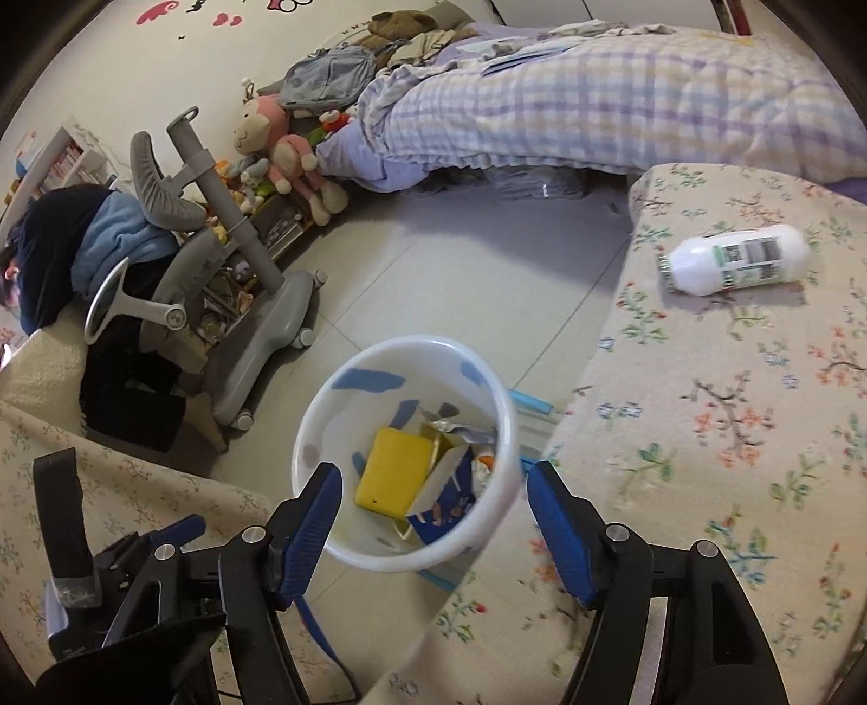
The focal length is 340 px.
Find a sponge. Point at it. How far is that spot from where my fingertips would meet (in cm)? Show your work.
Where the fingertips would meet: at (439, 474), depth ≈ 12.9 cm
Sponge: at (399, 463), depth ≈ 31.5 cm
Ahead = object depth − fingertip depth = 31.5 − 12.9 = 18.6 cm
Right of the fingertips ≈ -3.7 cm
Down from the fingertips ≈ 4.2 cm
Straight-line distance = √(ahead² + right² + down²) = √(18.6² + (-3.7)² + 4.2²) = 19.4 cm
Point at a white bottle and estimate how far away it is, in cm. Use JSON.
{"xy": [691, 260], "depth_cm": 14.8}
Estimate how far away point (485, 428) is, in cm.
34.6
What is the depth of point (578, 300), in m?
0.593
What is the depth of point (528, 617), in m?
0.129
